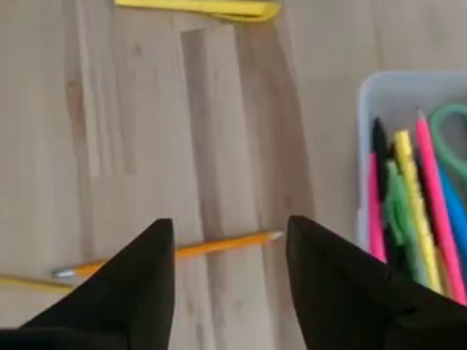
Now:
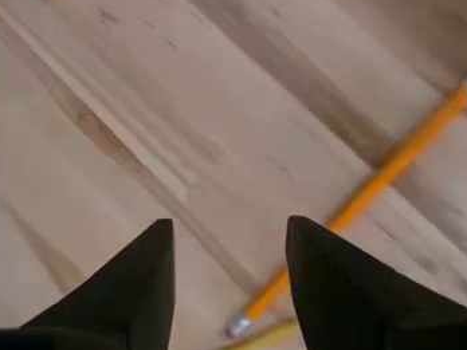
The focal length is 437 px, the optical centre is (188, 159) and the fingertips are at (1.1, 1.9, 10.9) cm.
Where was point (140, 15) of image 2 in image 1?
[155, 67]
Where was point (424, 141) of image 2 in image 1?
[236, 244]
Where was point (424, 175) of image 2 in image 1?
[223, 261]
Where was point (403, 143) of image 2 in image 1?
[226, 239]
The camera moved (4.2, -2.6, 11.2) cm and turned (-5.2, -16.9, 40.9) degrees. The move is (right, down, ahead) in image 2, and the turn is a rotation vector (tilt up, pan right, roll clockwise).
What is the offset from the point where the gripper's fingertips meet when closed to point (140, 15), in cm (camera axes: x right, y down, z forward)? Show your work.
Match in image 1: (155, 67)
Lens distortion: small
Corrected for the turn = (155, 67) rotated by (5.2, 16.9, -40.9) degrees = (207, 28)
Parallax in x = 207 - 140 = 67 px
Pixels from centre = 207 - 188 = 19 px
Depth = (focal length · move right - pixels from centre · move ahead) / parallax = (437 · 4.2 - 19 · 11.2) / 67 = (1835.4 - 212.8) / 67 = 1622.6 / 67 = 24.2 cm
Right of the camera = (x - centre x) · depth / focal length = (140 - 188) · 24.2 / 437 = -2.7 cm
Down from the camera = (y - centre y) · depth / focal length = (15 - 159) · 24.2 / 437 = -8.0 cm
Offset = (right, down, depth) - fingertips = (-2.7, -8.0, 24.2) - (1.1, 1.9, 10.9) = (-3.8, -9.9, 13.3) cm
If I closed now, would that point be between the fingertips? no
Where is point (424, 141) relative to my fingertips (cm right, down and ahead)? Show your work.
Match in image 1: (236, 244)
Lens distortion: small
Corrected for the turn = (236, 244) rotated by (5.2, 16.9, -40.9) degrees = (398, 109)
Parallax in y = 109 - 141 = -32 px
Pixels from centre = 109 - 159 = -50 px
Depth = (focal length · move down - pixels from centre · move ahead) / parallax = (437 · (-2.6) - (-50) · 11.2) / (-32) = (-1136.2 - (-560)) / (-32) = -576.2 / (-32) = 18.0 cm
Right of the camera = (x - centre x) · depth / focal length = (424 - 188) · 18.0 / 437 = 9.7 cm
Down from the camera = (y - centre y) · depth / focal length = (141 - 159) · 18.0 / 437 = -0.7 cm
Offset = (right, down, depth) - fingertips = (9.7, -0.7, 18.0) - (1.1, 1.9, 10.9) = (8.6, -2.6, 7.1) cm
If I closed now, would that point be between the fingertips? no
